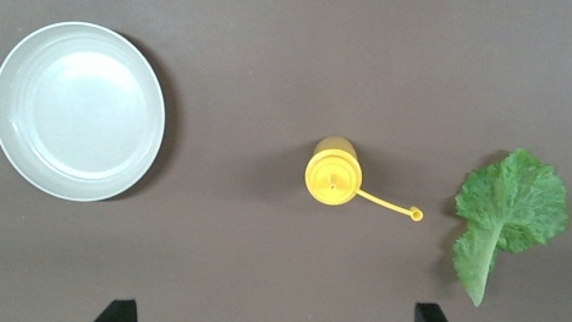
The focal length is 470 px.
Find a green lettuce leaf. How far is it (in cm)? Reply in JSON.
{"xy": [510, 200], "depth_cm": 50.6}
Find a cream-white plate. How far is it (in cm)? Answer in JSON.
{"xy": [78, 99], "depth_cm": 53.9}
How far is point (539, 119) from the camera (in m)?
0.516
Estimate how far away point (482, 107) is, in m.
0.518
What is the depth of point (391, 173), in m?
0.532
